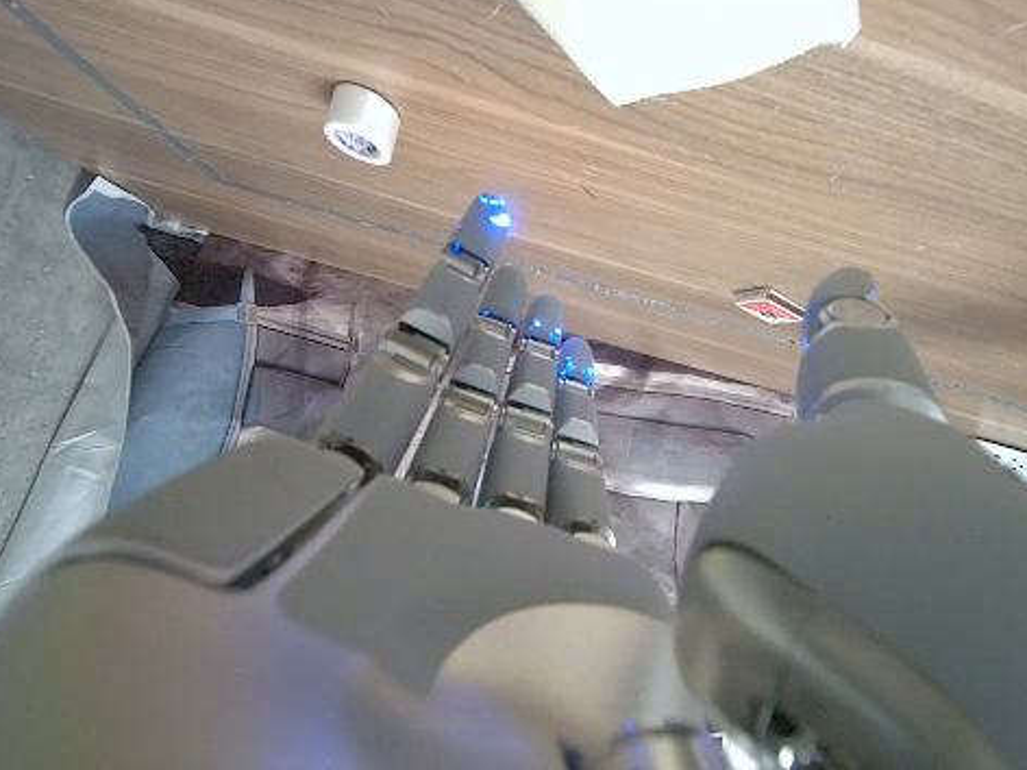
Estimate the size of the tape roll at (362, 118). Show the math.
Physical span ≈ 4.1 cm
Opposite edges: (353, 156), (371, 91)
Span in the image = sqrt((371 - 353)^2 + (156 - 91)^2) = 67 px
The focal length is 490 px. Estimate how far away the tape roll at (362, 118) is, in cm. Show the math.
Distance from the camera = focal length * physical span / span in the image = 490 * 4.1 / 67 = 30.0 cm
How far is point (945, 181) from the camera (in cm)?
24.6
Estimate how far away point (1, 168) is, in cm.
52.8
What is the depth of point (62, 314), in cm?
63.1
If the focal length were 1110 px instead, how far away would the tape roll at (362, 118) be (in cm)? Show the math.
Distance from the camera = focal length * physical span / span in the image = 1110 * 4.1 / 67 = 67.9 cm
